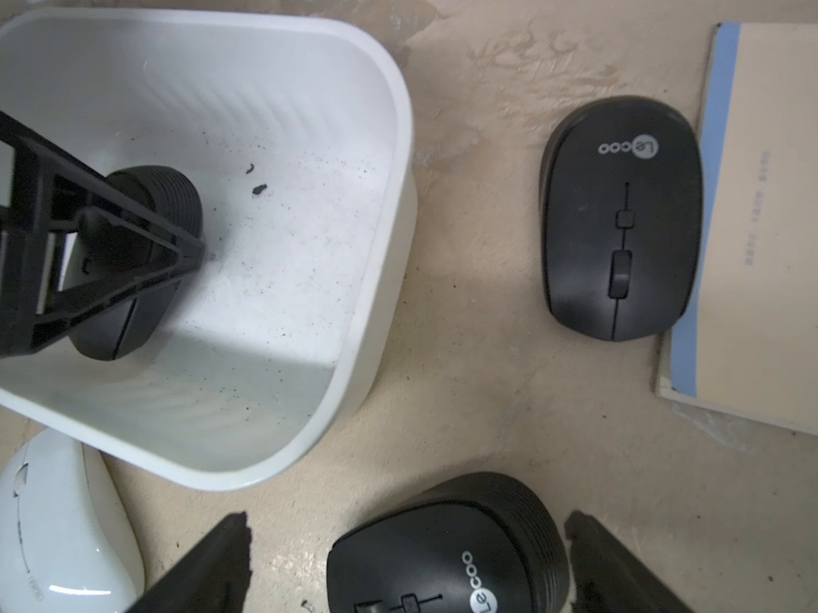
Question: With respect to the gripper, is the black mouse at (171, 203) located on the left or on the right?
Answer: Left.

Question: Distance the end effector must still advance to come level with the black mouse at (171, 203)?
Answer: 13.2 cm.

